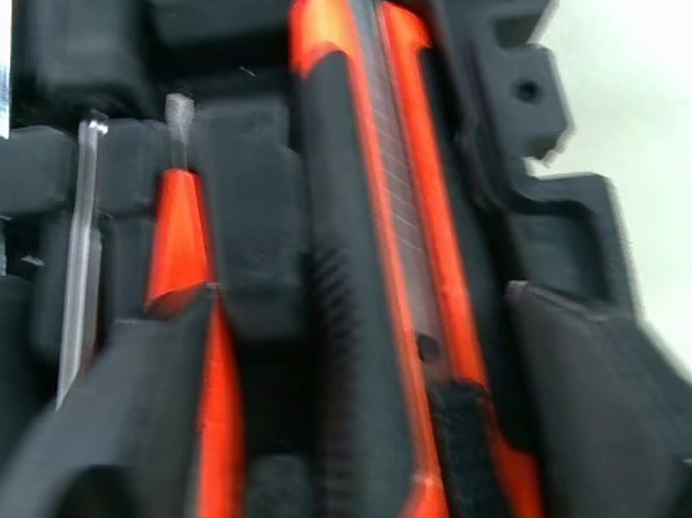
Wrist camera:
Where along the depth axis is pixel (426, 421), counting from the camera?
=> Its depth is about 0.095 m.
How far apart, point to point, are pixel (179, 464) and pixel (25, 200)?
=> Looks like 0.069 m.
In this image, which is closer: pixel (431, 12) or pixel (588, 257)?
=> Pixel (588, 257) is closest.
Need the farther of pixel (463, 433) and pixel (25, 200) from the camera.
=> Pixel (25, 200).
